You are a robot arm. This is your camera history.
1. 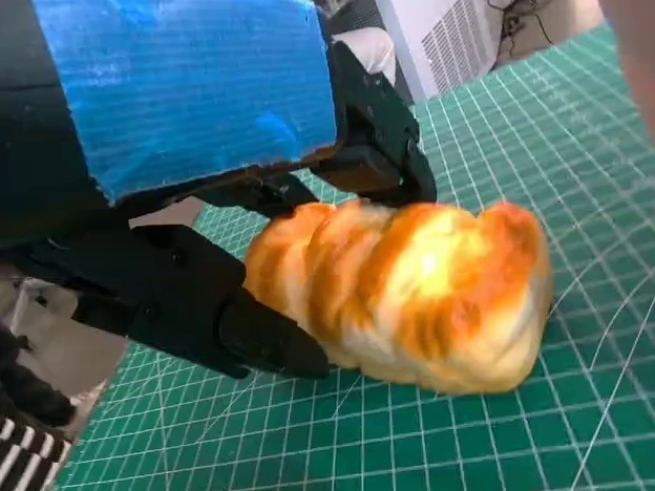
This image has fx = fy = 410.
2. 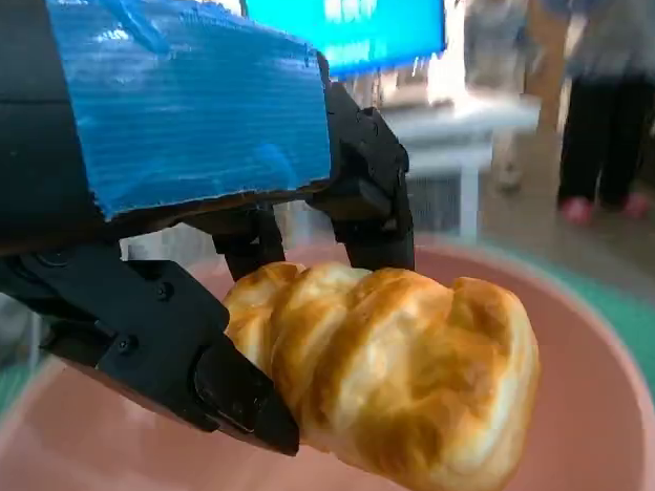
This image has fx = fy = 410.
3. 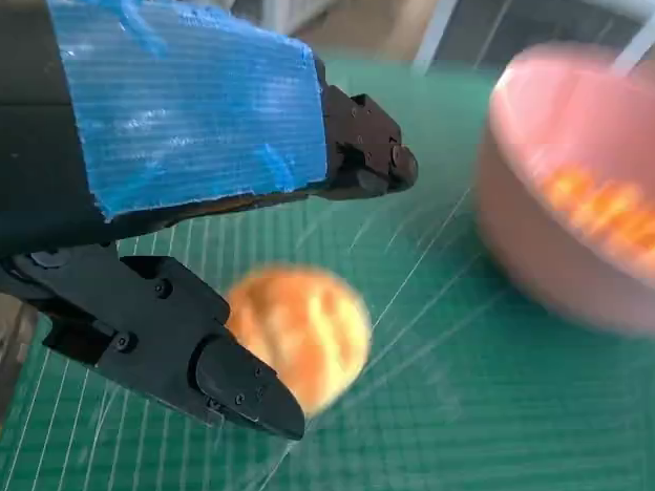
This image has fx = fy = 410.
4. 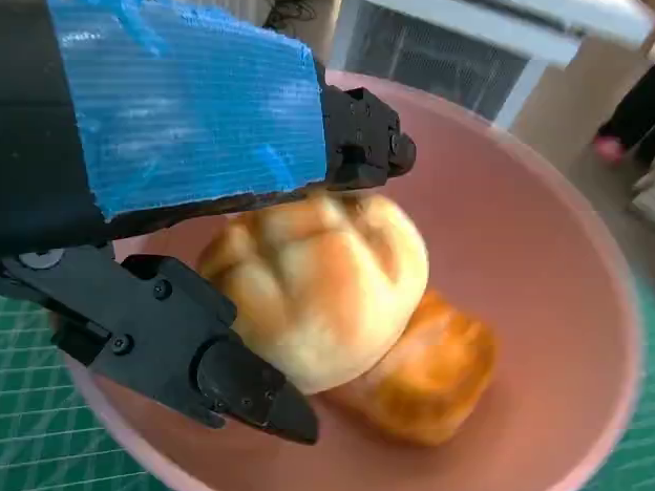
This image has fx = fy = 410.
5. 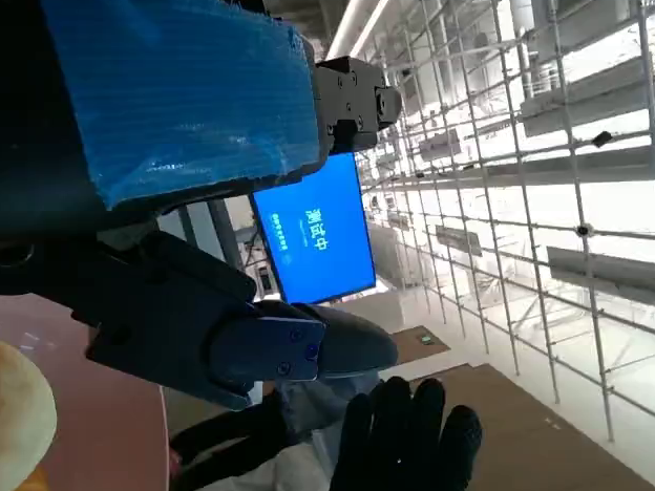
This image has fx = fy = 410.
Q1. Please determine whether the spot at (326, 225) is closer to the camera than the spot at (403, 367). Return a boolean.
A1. true

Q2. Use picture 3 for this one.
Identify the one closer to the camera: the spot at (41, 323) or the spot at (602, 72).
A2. spot at (41, 323)

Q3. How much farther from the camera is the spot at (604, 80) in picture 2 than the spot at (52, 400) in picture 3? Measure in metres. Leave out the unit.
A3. 1.543

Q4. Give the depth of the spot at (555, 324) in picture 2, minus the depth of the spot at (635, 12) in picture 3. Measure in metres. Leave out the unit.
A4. -0.890

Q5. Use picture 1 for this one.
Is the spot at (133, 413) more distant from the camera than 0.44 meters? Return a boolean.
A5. false

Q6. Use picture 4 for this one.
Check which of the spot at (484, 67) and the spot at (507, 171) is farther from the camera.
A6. spot at (484, 67)

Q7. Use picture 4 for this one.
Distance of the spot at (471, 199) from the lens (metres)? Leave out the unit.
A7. 0.218

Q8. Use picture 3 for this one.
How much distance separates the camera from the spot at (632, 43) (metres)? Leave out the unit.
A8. 1.101

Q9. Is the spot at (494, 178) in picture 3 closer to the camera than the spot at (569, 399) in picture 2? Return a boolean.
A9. false

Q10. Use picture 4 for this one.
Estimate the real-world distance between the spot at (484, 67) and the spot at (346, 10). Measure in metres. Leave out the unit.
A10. 0.410

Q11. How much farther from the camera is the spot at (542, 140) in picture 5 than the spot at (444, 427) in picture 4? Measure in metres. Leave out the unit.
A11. 2.738

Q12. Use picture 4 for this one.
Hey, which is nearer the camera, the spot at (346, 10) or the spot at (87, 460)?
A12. spot at (87, 460)

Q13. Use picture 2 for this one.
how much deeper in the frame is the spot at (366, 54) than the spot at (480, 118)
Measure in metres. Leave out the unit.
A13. 0.156

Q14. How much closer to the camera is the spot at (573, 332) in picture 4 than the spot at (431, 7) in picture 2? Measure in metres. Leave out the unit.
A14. 0.975

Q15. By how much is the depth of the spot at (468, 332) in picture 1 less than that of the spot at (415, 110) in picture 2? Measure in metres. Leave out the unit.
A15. 1.010

